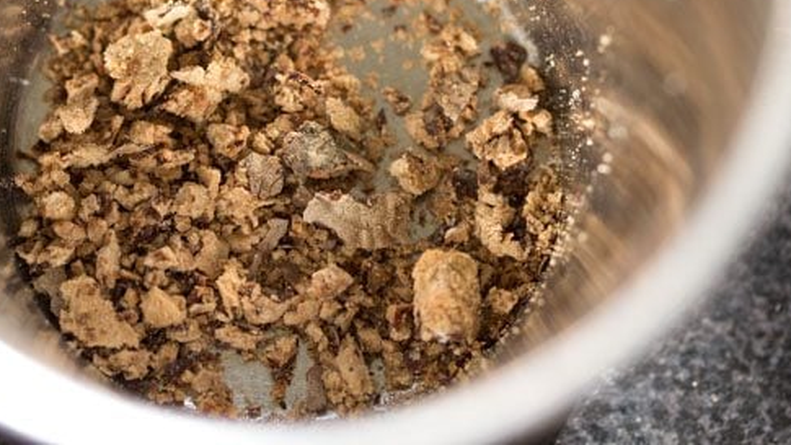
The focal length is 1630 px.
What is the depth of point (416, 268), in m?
0.18
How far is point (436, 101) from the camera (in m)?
0.20
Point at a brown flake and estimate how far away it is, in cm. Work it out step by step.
Position in the image: (362, 219)
Edges: (304, 211), (408, 225)
Apparent size = √((408 − 304)² + (225 − 211)²) = 105 px
Real size ≈ 1.2 cm
Distance from the camera = focal length × real size ÷ apparent size = 1630 × 1.2 ÷ 105 = 18.6 cm
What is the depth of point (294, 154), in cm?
18.8
